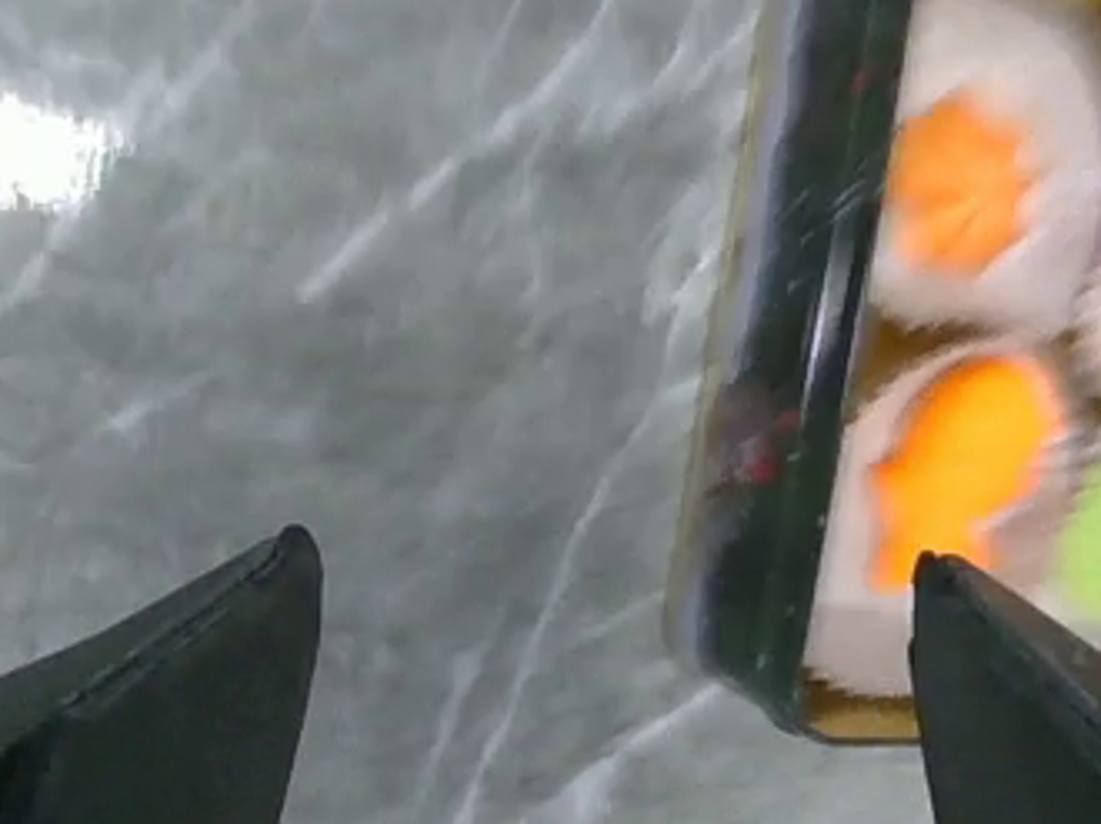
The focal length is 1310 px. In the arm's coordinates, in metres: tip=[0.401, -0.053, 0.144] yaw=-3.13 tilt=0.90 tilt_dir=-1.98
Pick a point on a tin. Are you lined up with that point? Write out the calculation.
Tin: pixel (795, 345)
Going straight down, the gripper lands at: (346, 452)
Offset right in the image ~ 0.084 m
Offset up in the image ~ 0.022 m
Image right, in the arm's axes = (cos(yaw), sin(yaw)) = (cos(-3.13), sin(-3.13)) = (-1.000, -0.012)
Image up, in the arm's axes = (-sin(yaw), cos(yaw)) = (0.012, -1.000)
Move = offset right * image right + offset up * image up = 0.084 * (-1.000, -0.012) + 0.022 * (0.012, -1.000) = (-0.084, -0.023) m
Goal = tip + move = (0.401, -0.053) + (-0.084, -0.023) = (0.317, -0.076) m
Length of the move = sqrt((-0.084)**2 + (-0.023)**2) = 0.087 m
Lined up (within 0.02 m)? 0.087 >= 0.02, so no
